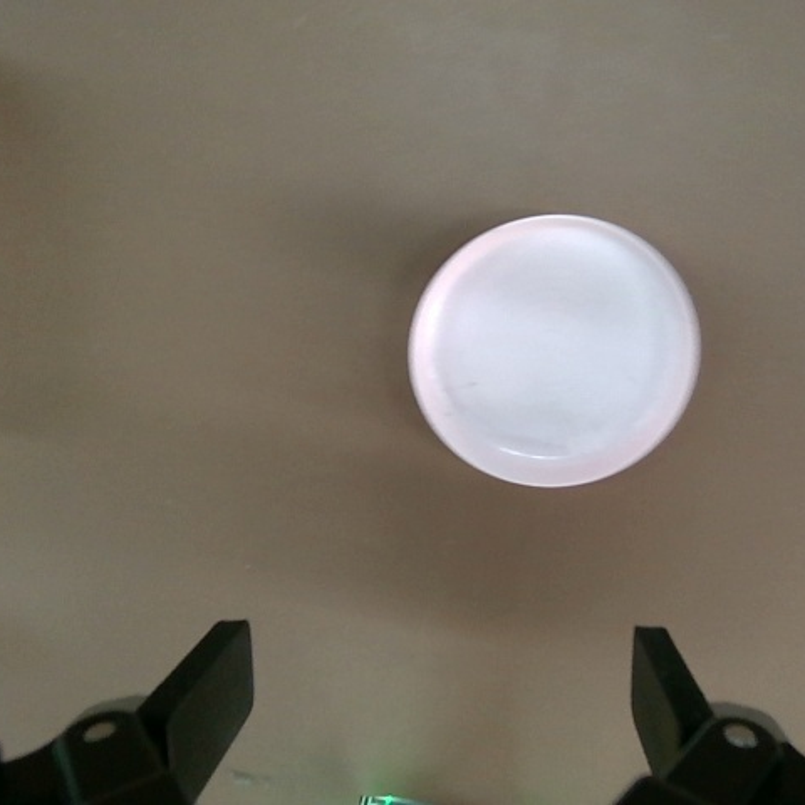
> Along the direction of approach, how far does the pink plate seen at (555,351) lie ahead of the tips?
about 28.3 cm
> left/right + up/down from the gripper's centerline to the pink plate seen at (555,351)
right by 5.8 cm, up by 6.4 cm
